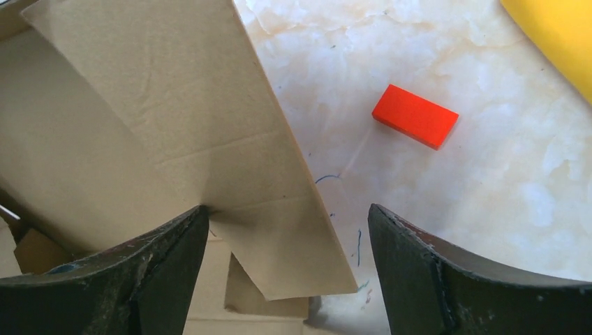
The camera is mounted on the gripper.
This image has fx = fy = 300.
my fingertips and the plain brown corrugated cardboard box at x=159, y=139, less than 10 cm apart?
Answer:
yes
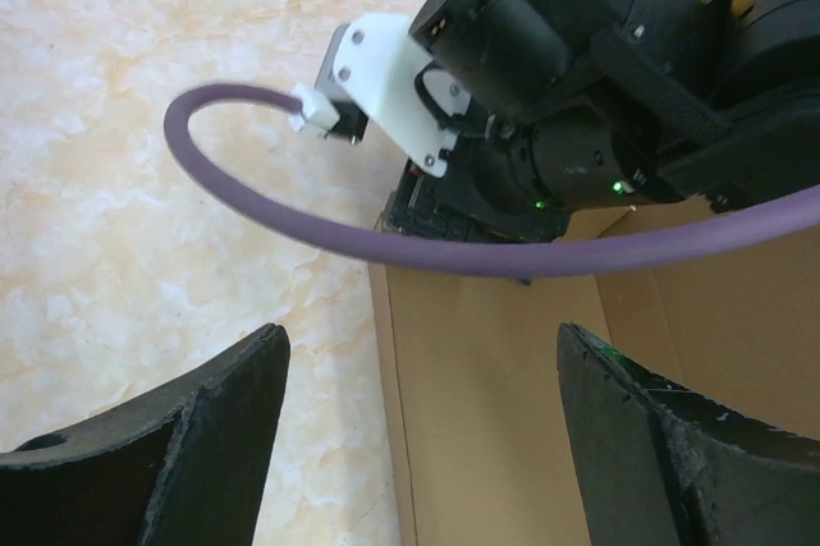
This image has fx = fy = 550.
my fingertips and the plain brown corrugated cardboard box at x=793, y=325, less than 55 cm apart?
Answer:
yes
